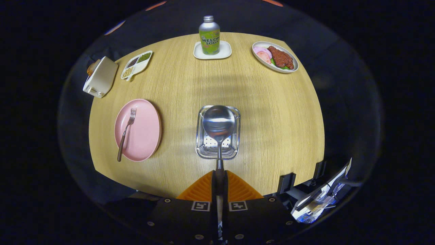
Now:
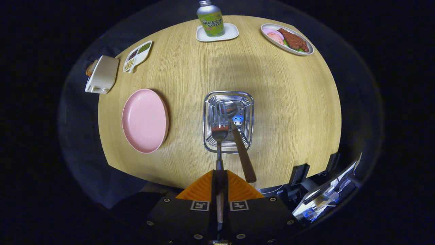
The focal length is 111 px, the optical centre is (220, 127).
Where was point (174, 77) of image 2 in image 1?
[169, 90]
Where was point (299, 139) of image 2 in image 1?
[283, 150]
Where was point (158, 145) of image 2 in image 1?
[149, 154]
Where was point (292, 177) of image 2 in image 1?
[280, 186]
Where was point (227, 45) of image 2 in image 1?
[220, 64]
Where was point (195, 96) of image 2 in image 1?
[188, 111]
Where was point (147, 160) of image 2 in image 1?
[136, 169]
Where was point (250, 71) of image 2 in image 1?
[238, 89]
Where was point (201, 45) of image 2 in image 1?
[197, 62]
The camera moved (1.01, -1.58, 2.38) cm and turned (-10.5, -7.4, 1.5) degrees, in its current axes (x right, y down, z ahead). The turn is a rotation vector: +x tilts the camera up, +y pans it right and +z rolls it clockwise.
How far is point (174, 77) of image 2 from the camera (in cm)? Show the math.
In image 1: (169, 90)
Lens distortion: too large to triangulate
Estimated depth ≈ 26.6 cm
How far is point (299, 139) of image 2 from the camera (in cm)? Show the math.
In image 1: (283, 150)
Lens distortion: too large to triangulate
Estimated depth ≈ 24.6 cm
